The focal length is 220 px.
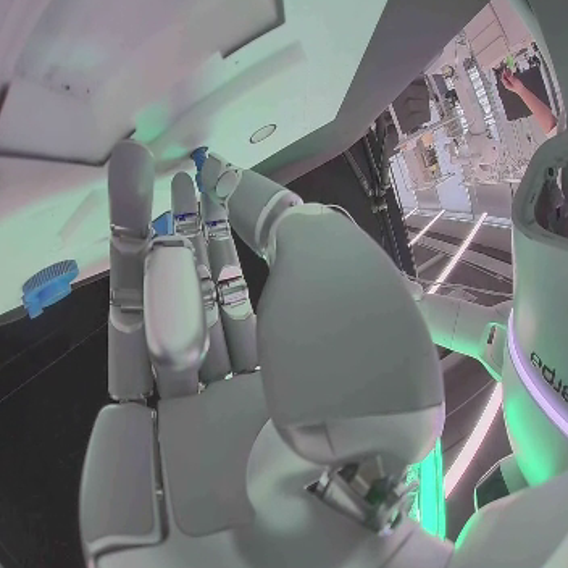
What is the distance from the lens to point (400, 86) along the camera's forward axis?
0.214 metres

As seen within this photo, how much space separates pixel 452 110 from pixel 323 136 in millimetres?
3227

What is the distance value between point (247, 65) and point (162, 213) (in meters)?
0.149

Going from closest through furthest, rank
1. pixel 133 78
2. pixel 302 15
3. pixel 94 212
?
pixel 133 78
pixel 302 15
pixel 94 212

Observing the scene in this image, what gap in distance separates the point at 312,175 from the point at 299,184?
5.0 cm

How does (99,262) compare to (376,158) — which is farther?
(376,158)

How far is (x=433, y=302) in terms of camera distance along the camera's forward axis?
43.8 centimetres

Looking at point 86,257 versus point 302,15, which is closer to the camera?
point 302,15

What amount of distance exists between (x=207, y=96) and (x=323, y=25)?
5.7 centimetres

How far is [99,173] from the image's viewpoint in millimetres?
75

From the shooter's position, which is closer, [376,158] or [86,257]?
[86,257]

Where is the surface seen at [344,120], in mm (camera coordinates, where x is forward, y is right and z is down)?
(247, 84, -171)

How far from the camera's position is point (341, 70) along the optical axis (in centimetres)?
11.2

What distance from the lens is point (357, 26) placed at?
0.241ft

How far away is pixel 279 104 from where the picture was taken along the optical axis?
0.385 feet

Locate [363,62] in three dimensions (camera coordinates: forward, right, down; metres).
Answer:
(0.114, 0.060, -0.123)

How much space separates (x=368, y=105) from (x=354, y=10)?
21.4 cm

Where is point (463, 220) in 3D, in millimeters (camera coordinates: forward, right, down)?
(2847, 3011, -720)

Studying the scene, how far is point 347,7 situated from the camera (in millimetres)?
58

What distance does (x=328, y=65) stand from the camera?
0.099 metres

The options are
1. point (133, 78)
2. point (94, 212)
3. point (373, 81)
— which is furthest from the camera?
point (373, 81)

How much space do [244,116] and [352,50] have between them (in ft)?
0.245

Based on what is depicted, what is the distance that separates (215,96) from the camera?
75 mm
